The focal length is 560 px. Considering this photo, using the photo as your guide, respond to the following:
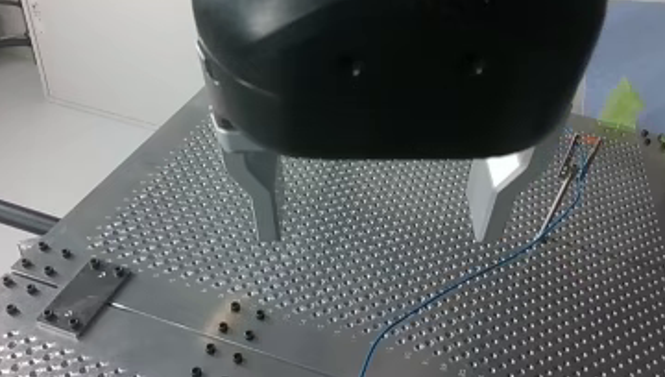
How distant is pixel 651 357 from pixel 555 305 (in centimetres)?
11.5

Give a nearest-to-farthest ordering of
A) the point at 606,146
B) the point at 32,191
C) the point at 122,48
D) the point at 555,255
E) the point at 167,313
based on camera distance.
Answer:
the point at 167,313
the point at 555,255
the point at 606,146
the point at 32,191
the point at 122,48

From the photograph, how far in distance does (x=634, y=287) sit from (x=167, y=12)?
1.523 m

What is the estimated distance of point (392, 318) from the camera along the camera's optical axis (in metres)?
0.639

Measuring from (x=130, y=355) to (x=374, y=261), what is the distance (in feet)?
0.998

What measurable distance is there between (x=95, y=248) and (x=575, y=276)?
603 millimetres

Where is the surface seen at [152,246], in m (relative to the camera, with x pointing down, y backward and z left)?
(0.071, -0.683, 0.219)

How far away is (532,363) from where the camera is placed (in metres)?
0.612

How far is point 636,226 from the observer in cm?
82.7

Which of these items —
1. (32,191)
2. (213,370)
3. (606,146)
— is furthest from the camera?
(32,191)

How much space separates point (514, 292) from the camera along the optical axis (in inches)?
27.27

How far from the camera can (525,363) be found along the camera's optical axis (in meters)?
0.611

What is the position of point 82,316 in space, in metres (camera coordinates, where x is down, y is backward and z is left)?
(0.134, -0.585, 0.261)

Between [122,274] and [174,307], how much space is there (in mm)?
76

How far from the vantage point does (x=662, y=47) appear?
1.281m

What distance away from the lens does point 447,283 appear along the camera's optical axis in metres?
0.692

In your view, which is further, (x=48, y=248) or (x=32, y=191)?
(x=32, y=191)

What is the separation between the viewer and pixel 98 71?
1964mm

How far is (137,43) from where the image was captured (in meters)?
1.855

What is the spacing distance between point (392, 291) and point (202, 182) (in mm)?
312

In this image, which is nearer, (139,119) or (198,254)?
(198,254)

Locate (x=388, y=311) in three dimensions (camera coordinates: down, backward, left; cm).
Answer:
(14.3, -64.7, -6.5)

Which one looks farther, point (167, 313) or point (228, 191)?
point (228, 191)
